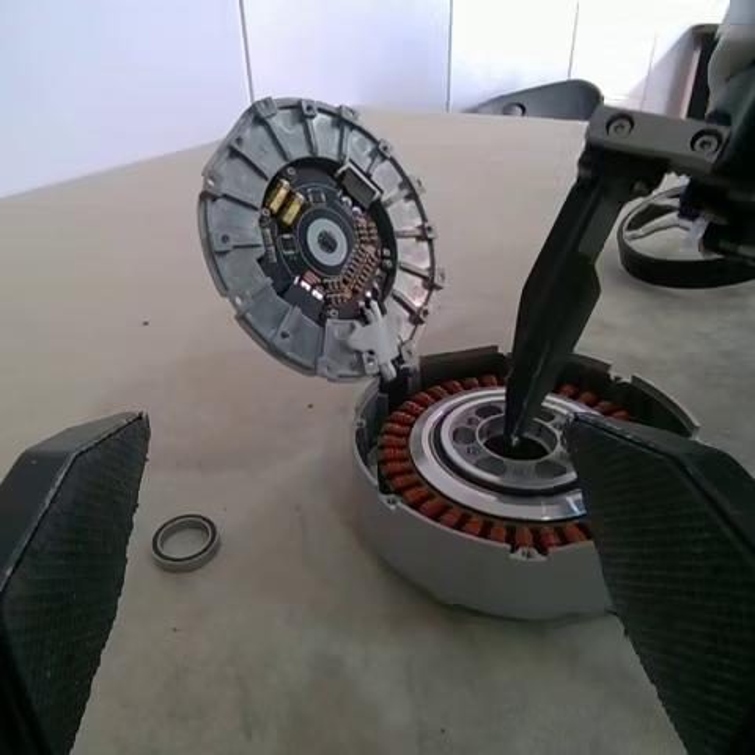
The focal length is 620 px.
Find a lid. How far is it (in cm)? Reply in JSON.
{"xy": [318, 235], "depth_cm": 17.4}
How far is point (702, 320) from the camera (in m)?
0.295
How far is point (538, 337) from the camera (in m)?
0.159
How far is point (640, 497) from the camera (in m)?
0.080
